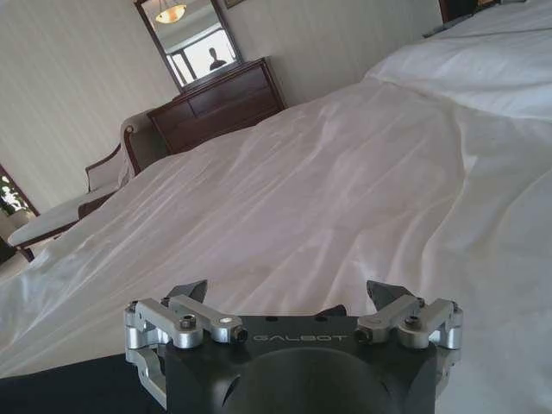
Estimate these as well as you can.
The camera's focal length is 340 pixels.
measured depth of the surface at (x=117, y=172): 3.63 m
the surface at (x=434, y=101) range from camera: 0.77 m
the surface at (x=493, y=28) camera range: 0.76 m
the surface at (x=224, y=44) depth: 3.16 m
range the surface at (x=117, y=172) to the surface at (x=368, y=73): 3.03 m
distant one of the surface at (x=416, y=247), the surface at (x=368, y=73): the surface at (x=368, y=73)
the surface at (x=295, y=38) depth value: 3.14 m
